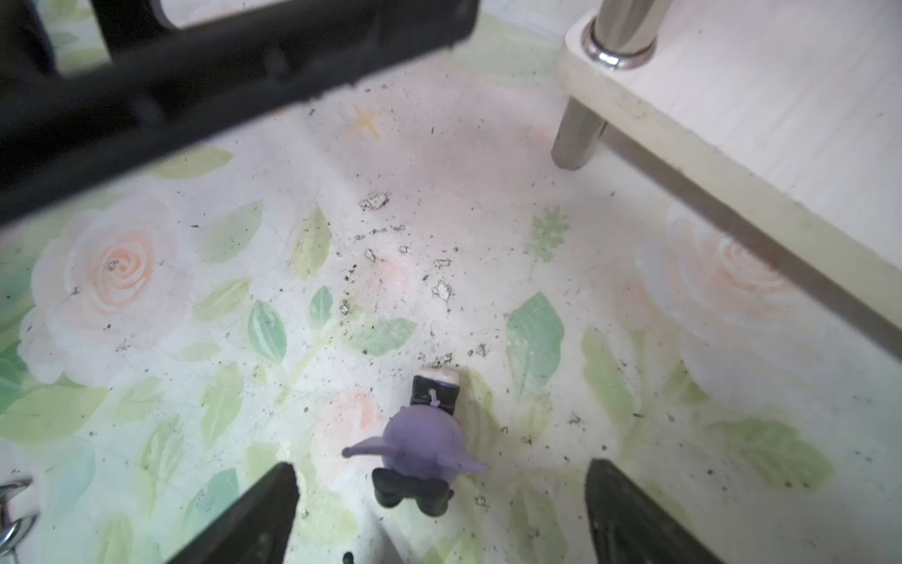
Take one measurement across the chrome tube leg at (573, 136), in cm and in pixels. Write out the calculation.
Real span ≈ 2.2 cm
Opposite edges: (558, 129), (595, 146)
Span in the image = √((595 - 558)² + (146 - 129)²) = 41 px
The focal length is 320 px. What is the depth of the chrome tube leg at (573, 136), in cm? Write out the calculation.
Depth = focal length × real span / span in the image = 320 × 2.2 / 41 = 17.2 cm
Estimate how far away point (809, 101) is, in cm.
12.3
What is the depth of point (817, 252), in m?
0.115
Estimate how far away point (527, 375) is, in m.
0.164
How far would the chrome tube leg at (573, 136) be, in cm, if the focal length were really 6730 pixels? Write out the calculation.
Depth = focal length × real span / span in the image = 6730 × 2.2 / 41 = 361.1 cm
